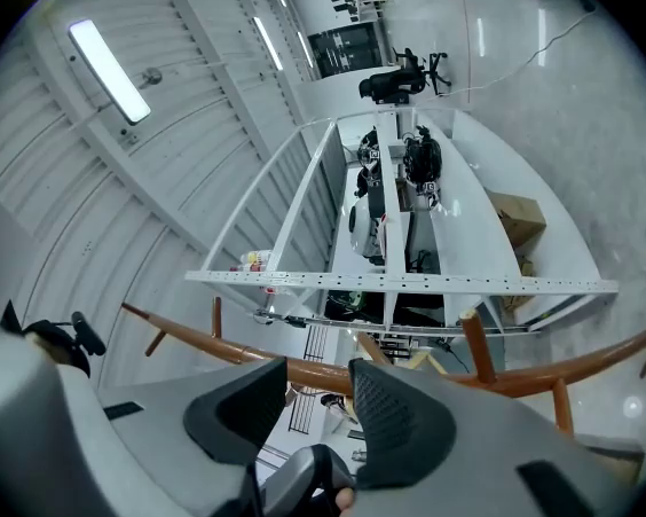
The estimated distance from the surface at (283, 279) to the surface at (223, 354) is 0.352m.
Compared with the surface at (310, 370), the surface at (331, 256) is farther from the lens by 1.126m.
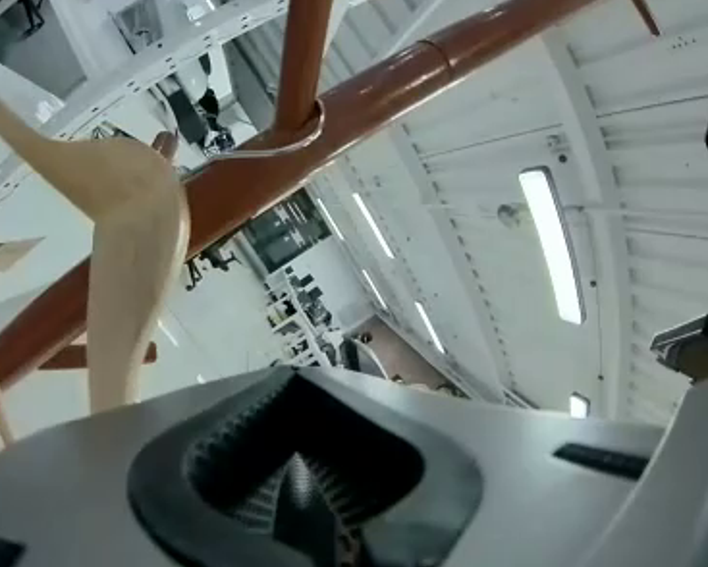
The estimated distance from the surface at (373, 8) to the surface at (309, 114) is 1.139m.
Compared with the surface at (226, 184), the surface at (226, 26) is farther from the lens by 0.146m.
